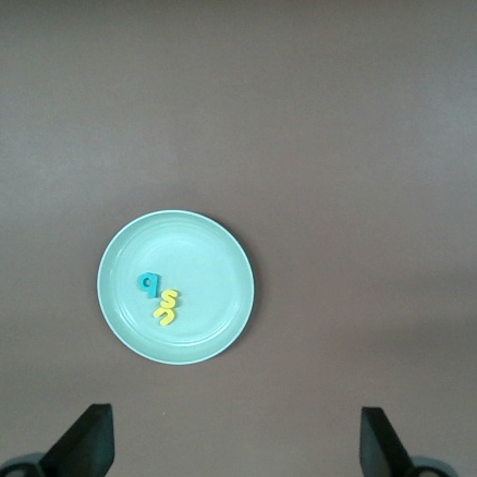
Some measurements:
* **the blue plate at [198, 260] - width:** 19.7 cm
* **lens-to-blue plate at [198, 260] distance:** 54.5 cm
